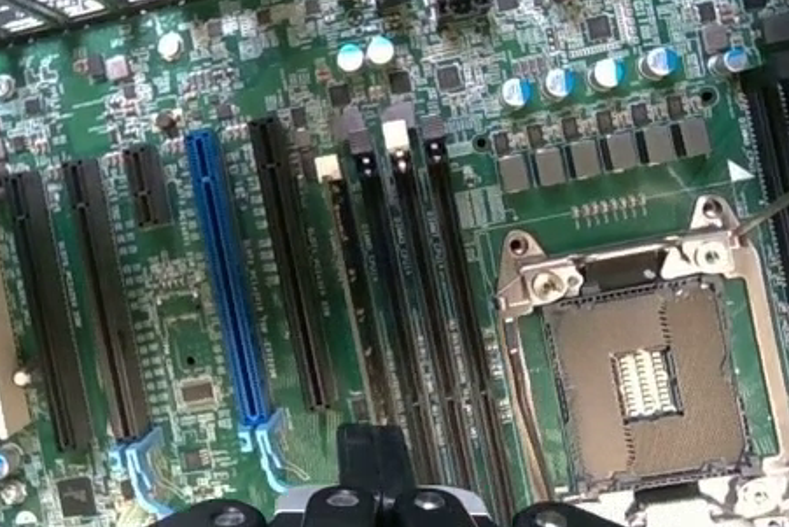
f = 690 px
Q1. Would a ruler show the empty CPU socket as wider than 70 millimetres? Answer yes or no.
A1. no

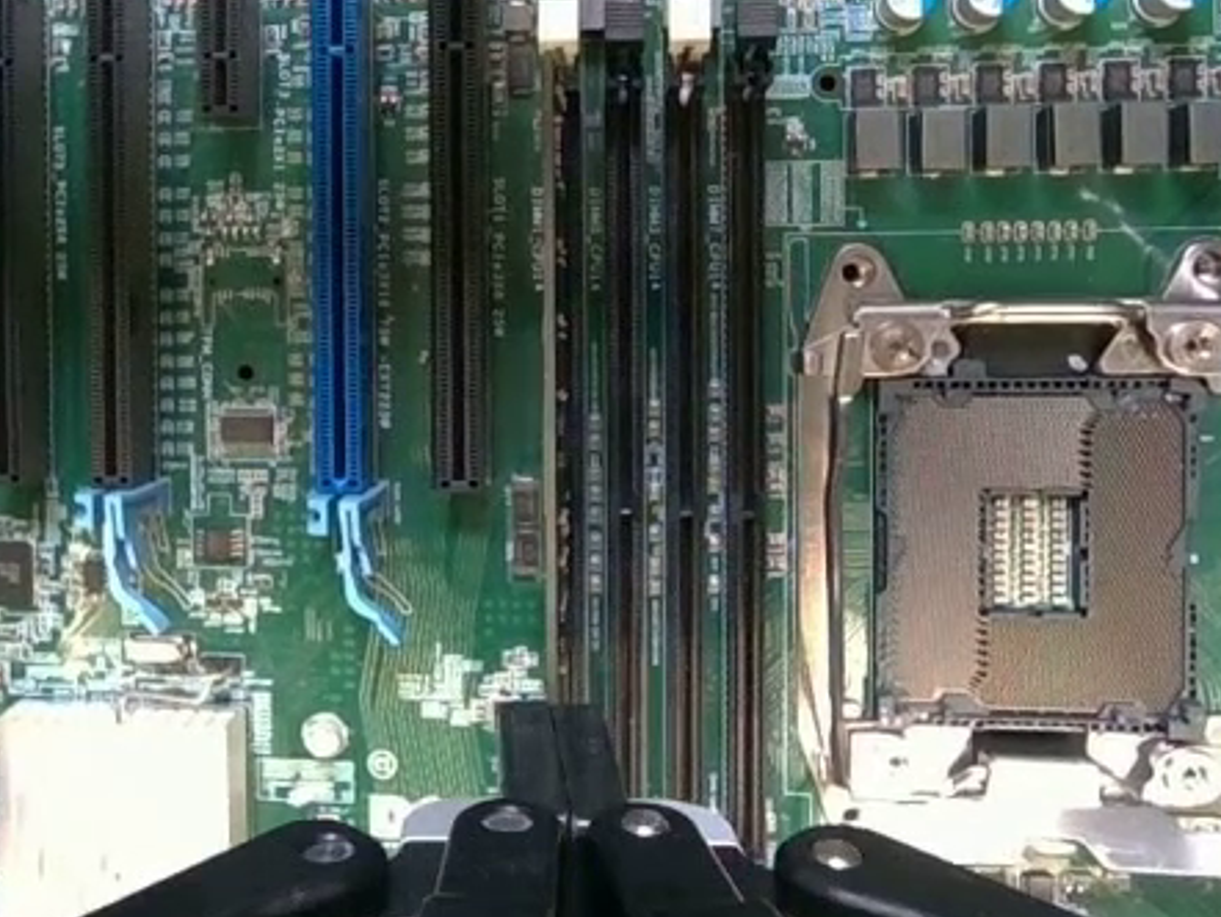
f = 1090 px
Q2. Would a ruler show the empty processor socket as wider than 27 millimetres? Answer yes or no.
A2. yes

